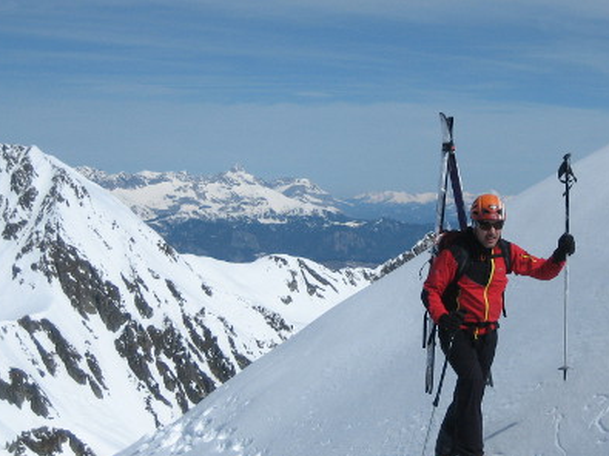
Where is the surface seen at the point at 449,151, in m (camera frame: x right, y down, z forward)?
(1.95, -1.02, 10.00)

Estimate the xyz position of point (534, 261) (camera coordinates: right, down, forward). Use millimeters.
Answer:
(2884, 417, 9242)

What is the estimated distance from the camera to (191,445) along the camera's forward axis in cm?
1691

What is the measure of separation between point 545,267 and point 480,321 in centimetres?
120

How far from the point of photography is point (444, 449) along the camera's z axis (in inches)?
360

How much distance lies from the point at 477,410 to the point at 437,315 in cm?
134

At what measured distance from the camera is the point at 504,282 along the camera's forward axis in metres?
9.01

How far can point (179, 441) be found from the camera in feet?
58.6

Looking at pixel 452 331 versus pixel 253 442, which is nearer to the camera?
pixel 452 331

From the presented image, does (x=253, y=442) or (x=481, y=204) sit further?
(x=253, y=442)

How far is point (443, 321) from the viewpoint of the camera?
326 inches

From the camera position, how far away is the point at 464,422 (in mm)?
8611

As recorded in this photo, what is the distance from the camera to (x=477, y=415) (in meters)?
8.59

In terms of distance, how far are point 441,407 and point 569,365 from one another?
2.12 m

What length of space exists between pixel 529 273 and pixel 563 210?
7904mm

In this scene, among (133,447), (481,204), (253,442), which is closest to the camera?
(481,204)

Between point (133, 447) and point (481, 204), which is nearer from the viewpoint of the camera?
point (481, 204)

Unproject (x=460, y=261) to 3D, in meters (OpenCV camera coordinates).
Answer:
(1.81, 0.39, 8.62)

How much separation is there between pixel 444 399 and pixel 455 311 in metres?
3.27

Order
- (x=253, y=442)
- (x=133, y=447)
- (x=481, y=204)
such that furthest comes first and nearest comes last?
1. (x=133, y=447)
2. (x=253, y=442)
3. (x=481, y=204)

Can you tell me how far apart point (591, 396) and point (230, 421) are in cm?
972

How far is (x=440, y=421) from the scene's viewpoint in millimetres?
11061

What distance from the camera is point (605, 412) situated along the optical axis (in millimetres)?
8504
